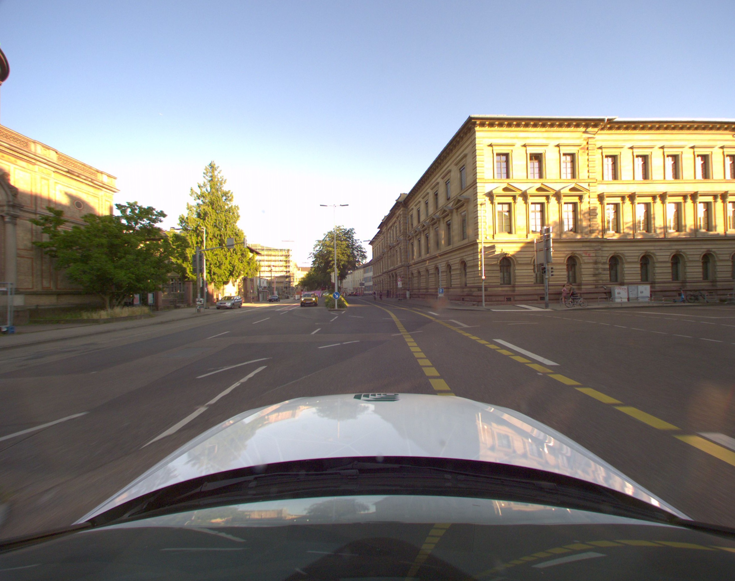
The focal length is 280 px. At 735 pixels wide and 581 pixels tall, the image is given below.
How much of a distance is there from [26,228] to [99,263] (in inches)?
194

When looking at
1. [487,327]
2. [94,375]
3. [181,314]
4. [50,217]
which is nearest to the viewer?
[94,375]

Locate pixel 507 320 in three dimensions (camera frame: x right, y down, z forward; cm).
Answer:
(665, 154, 1361)

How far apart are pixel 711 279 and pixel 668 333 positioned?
1110 inches

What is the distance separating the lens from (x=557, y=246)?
2468 centimetres

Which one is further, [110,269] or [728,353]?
[110,269]

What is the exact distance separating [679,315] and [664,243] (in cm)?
1742

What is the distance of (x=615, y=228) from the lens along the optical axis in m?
26.4

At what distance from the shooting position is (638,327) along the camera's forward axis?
10.7 meters

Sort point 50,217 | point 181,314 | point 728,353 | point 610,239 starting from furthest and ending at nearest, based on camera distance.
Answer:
point 610,239
point 181,314
point 50,217
point 728,353

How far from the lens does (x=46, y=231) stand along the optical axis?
51.5 ft

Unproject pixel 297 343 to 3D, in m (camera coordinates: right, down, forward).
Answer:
(-2.28, 1.63, 8.35)

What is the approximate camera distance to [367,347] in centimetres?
753

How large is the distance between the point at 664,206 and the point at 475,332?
29864 millimetres

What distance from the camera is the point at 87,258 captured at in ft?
52.7

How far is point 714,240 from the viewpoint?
2579 cm

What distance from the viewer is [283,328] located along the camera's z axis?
12.0 m

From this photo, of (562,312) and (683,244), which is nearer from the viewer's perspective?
(562,312)

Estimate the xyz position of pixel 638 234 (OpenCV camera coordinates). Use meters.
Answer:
(24.57, -4.94, 25.46)

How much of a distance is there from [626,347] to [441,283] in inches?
1003

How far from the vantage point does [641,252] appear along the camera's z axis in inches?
1002

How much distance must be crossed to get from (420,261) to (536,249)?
17.7 m

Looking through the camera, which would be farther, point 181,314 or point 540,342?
point 181,314
